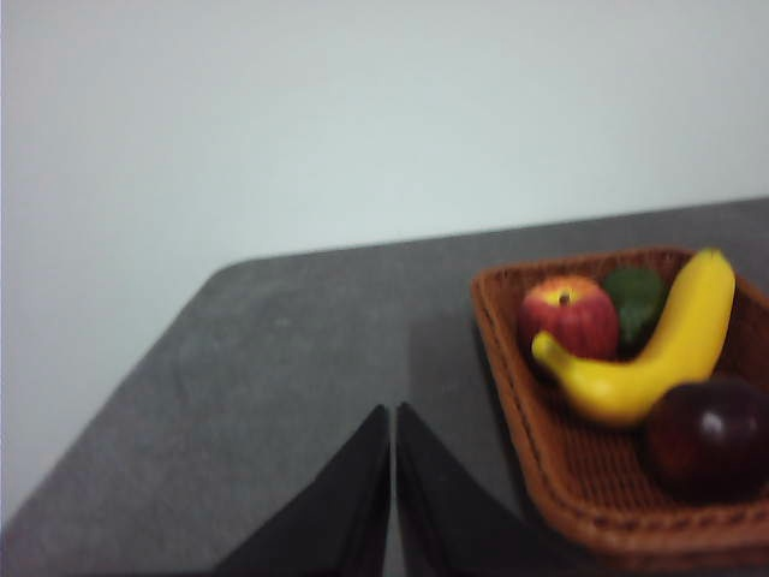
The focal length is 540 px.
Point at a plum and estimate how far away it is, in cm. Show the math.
Location: (707, 435)
Endpoints: (705, 381), (705, 500)
Apparent span = 500 − 381 = 119 px
Physical span ≈ 5.8 cm
Distance from the camera = focal length × physical span ÷ apparent span = 540 × 5.8 ÷ 119 = 26.3 cm
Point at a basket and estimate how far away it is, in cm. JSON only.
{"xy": [547, 475], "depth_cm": 25.3}
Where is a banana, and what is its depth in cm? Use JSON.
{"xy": [655, 355], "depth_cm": 34.2}
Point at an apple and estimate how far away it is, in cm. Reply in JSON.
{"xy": [567, 315], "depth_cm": 36.1}
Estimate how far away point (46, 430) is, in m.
0.852
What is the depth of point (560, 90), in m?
0.661
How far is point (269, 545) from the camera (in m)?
0.072
